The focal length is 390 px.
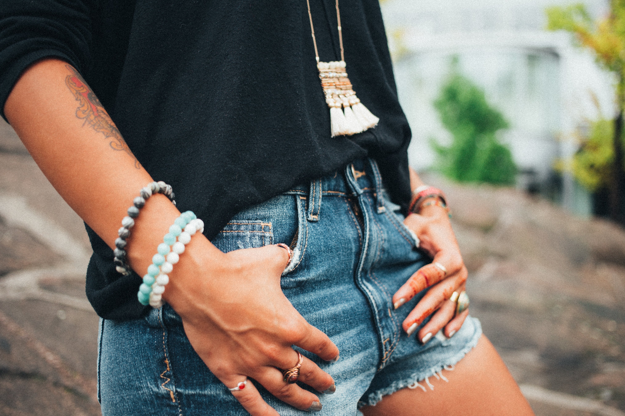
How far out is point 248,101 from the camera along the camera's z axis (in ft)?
2.70

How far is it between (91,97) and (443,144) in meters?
10.3

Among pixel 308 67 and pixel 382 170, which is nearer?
pixel 308 67

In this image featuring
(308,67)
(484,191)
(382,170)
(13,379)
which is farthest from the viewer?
(484,191)

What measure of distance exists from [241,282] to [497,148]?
10.2 m

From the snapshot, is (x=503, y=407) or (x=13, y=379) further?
(x=13, y=379)

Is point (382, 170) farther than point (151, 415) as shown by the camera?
Yes

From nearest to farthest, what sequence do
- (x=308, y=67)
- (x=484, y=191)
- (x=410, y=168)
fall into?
(x=308, y=67) < (x=410, y=168) < (x=484, y=191)

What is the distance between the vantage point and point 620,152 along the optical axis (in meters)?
8.23

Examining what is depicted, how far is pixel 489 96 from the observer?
10.3 metres

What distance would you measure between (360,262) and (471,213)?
5978 mm

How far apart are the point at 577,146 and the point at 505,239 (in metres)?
6.99

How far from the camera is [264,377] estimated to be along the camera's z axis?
0.72 m

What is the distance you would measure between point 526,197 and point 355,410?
777 cm

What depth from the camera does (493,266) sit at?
5127mm

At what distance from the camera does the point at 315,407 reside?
2.67 feet

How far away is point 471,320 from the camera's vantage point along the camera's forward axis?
129 centimetres

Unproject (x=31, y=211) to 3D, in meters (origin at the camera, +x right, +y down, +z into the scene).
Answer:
(-2.19, 0.02, 3.07)

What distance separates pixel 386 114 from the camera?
116 centimetres

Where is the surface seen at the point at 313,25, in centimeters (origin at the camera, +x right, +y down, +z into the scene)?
(0, -47, 100)

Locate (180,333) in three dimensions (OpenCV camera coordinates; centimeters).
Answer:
(-25, 24, 75)

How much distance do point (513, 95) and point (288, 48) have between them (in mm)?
14089

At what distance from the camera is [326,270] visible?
0.86 metres
